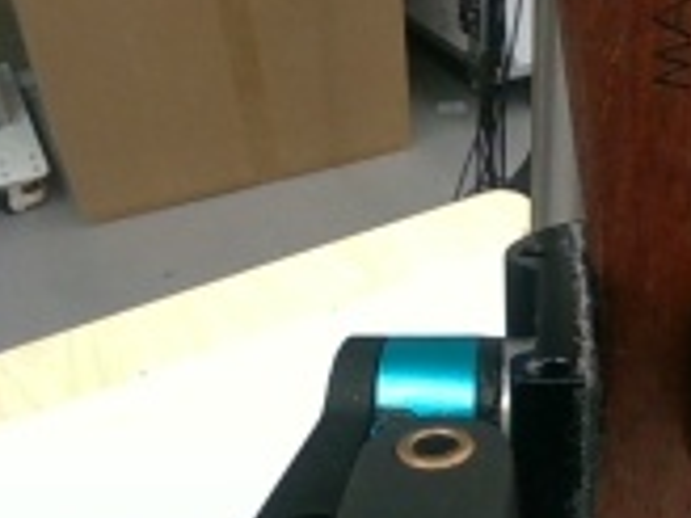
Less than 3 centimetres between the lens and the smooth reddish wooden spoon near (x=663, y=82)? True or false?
False.
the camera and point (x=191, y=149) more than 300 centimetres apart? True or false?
False.
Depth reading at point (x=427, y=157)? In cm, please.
Approximately 213 centimetres.
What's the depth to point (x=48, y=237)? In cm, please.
Approximately 197 centimetres.
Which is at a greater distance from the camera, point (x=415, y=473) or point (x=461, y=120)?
Point (x=461, y=120).
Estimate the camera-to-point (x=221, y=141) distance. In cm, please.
Approximately 200 centimetres.
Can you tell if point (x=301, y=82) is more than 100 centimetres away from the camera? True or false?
True.
